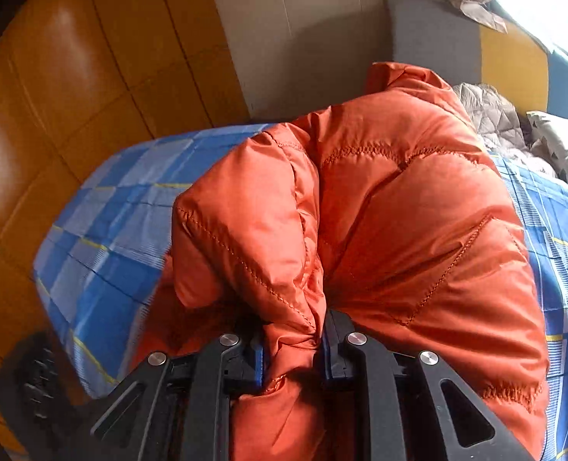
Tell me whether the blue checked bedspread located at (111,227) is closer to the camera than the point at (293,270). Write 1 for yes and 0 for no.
0

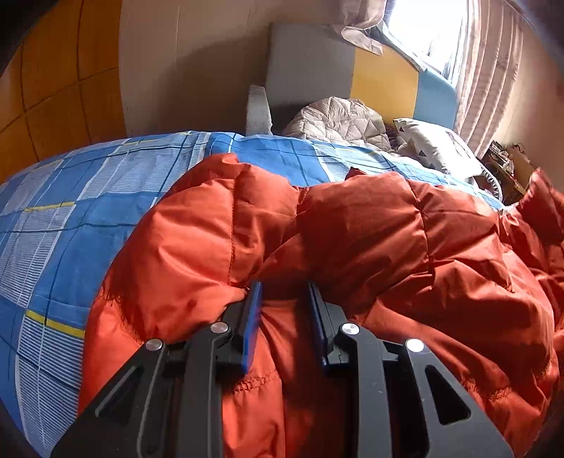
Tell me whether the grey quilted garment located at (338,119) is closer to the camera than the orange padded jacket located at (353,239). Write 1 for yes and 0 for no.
0

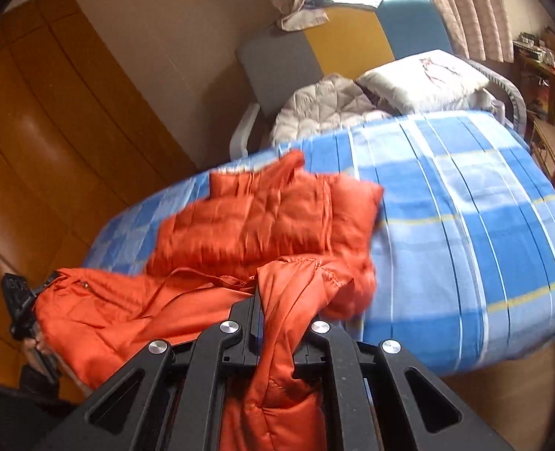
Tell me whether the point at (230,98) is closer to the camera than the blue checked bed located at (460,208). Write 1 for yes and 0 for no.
0

